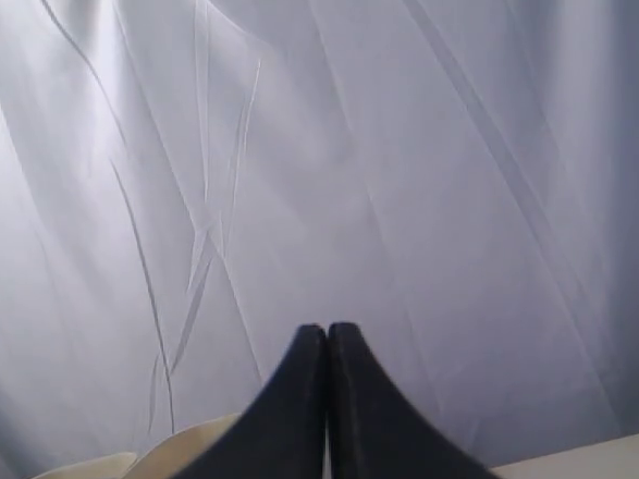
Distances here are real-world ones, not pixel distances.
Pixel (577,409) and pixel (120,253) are 71 cm apart.
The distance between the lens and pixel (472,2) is 73 cm.
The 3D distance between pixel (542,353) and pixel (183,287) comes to 53 cm.
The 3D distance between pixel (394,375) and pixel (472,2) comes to 54 cm.
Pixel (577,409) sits 76 cm from the camera.
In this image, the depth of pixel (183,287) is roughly 83 cm.
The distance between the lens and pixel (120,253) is 84 cm.
